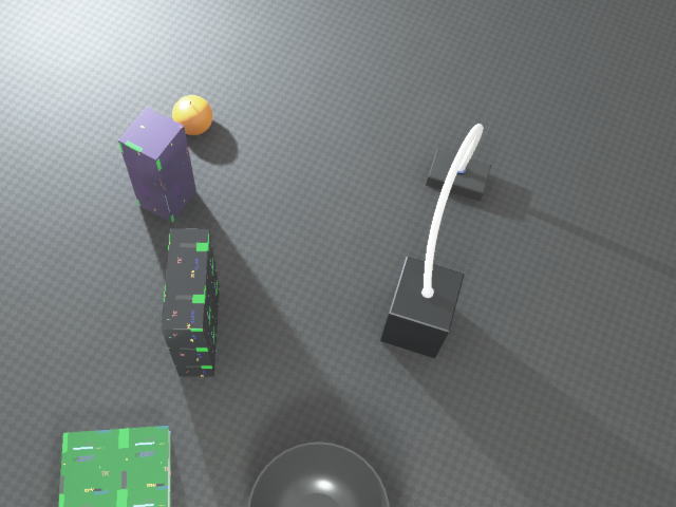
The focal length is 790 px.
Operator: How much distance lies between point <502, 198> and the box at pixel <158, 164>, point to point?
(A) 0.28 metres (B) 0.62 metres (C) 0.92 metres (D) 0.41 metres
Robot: (B)
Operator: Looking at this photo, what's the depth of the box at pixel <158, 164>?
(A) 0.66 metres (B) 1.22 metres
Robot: (B)
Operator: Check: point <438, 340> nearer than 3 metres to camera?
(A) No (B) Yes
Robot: (B)
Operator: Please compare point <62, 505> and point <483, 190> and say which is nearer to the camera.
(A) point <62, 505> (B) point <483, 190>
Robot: (A)
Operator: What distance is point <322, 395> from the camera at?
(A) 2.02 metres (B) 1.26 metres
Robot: (B)
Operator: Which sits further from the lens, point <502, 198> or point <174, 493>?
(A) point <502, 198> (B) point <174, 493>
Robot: (A)
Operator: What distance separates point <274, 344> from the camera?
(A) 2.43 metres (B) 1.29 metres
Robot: (B)
